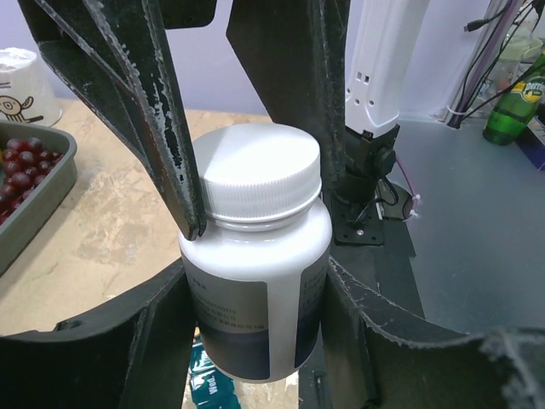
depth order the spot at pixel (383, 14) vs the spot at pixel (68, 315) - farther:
the spot at pixel (68, 315)
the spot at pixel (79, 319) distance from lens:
8 centimetres
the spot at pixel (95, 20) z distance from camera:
6 centimetres
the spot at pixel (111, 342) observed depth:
7 centimetres
